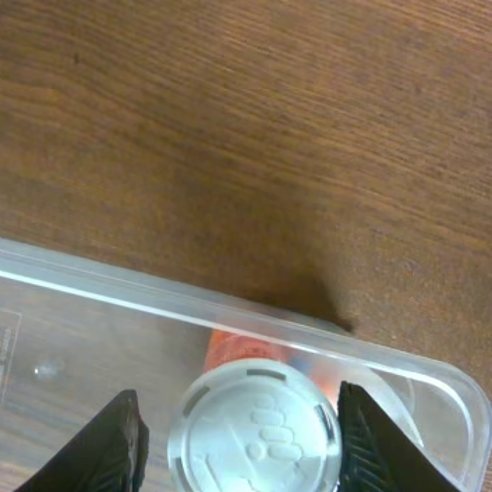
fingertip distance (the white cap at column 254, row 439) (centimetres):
1.1
